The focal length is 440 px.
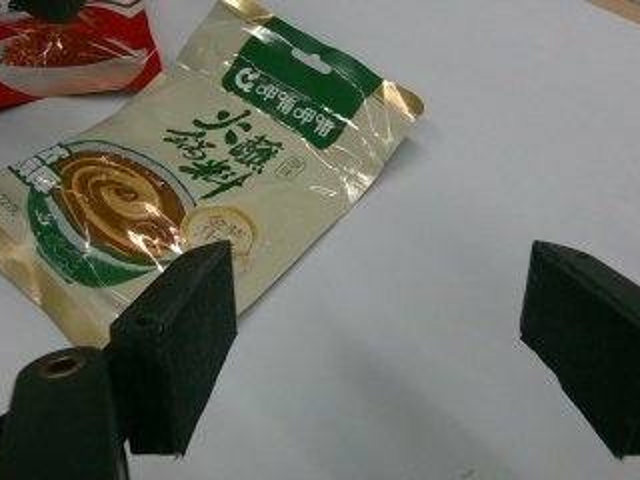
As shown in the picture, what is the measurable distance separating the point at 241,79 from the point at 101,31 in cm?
7.7

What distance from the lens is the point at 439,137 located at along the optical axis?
0.746 ft

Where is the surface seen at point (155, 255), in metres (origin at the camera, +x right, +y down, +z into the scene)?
(-0.060, 0.005, 0.161)

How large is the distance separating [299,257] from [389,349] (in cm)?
5.1

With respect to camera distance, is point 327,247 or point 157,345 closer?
point 157,345

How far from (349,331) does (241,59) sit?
0.155 m

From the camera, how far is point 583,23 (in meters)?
0.311

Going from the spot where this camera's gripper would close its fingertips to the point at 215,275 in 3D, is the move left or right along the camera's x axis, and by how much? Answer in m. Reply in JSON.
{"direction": "left", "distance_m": 0.035}

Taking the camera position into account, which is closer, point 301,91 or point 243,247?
point 243,247

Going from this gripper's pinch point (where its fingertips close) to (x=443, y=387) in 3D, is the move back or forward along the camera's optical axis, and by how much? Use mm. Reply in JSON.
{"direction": "forward", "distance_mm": 38}

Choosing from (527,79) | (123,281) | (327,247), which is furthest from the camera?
(527,79)

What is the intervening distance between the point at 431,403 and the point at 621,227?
131 millimetres

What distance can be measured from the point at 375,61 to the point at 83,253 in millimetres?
196

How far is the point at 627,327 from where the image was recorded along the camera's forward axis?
6.8 cm

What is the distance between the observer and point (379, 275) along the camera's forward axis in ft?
0.575

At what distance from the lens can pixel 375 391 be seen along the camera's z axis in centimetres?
14.8

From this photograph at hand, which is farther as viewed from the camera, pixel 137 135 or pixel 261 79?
pixel 261 79

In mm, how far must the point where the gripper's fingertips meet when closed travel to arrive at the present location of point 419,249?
77

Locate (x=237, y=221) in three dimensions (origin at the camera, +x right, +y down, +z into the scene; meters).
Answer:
(-0.033, -0.008, 0.178)

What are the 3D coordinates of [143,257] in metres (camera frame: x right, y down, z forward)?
(-0.064, 0.006, 0.160)

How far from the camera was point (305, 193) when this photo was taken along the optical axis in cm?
19.7

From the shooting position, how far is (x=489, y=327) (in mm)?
164

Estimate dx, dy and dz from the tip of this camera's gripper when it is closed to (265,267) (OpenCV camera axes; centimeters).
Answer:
(-3.6, 0.4, 6.0)

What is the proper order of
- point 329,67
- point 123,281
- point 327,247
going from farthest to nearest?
point 329,67 > point 327,247 > point 123,281

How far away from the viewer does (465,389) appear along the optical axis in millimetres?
150

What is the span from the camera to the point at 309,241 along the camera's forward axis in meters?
0.183

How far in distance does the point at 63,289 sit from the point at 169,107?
99 mm
